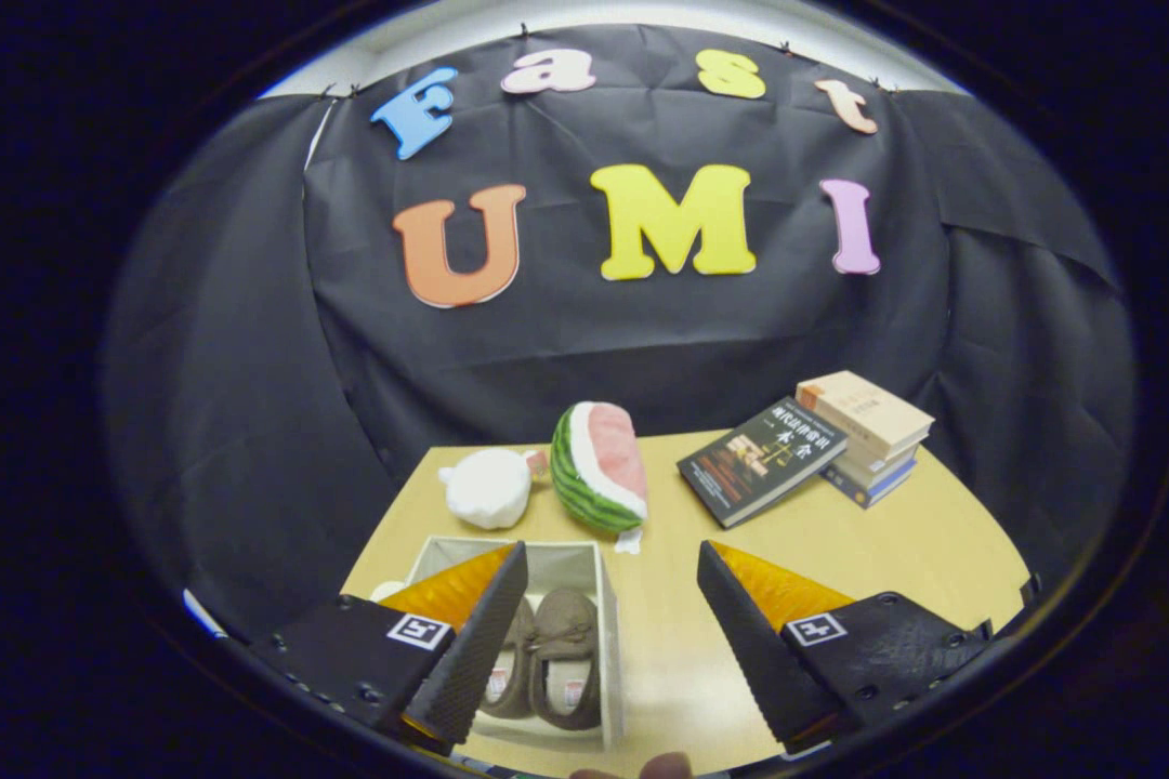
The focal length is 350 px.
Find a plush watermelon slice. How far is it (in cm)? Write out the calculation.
Position in the image: (595, 458)
Endpoints: (551, 467), (643, 467)
Span in pixels = 643 - 551 = 92 px
True span ≈ 13.8 cm
Distance = focal length × true span / span in pixels = 350 × 13.8 / 92 = 52.5 cm
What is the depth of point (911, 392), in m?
0.844
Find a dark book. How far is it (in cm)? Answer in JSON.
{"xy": [783, 445], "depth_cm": 53.7}
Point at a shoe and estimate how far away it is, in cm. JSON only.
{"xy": [566, 615], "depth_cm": 31.7}
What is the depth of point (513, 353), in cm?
77.0
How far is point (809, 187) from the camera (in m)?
0.612
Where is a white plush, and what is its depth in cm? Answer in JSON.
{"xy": [489, 477], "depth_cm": 48.7}
